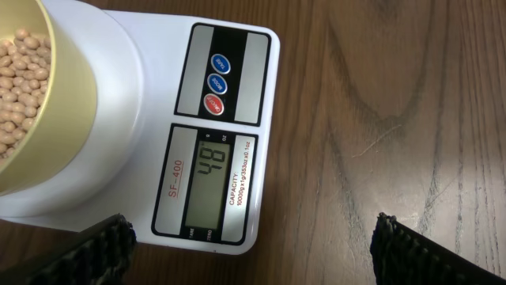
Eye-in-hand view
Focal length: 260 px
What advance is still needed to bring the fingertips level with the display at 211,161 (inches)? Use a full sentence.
The along-axis distance from the fingertips to the display at 211,161 works out to 2.7 inches.
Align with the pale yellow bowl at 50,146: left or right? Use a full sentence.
The pale yellow bowl at 50,146 lies to the gripper's left.
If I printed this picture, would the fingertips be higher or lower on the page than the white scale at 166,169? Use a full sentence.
The fingertips are lower in the picture.
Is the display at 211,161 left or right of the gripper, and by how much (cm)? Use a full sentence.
The lateral offset of the display at 211,161 from the gripper fingertips is 2.6 centimetres to the left.
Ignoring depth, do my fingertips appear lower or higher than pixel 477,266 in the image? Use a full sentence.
The fingertips are higher in the image.
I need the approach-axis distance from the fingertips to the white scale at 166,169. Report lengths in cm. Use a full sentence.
In the gripper's forward direction, the gap from the tips to the white scale at 166,169 measures 6.4 centimetres.
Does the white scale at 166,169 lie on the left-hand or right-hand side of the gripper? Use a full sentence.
Horizontally, the white scale at 166,169 is offset from the gripper to the left.
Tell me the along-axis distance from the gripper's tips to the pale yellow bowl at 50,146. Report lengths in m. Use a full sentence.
The approach-axis offset between the TCP and the pale yellow bowl at 50,146 is 0.031 metres.
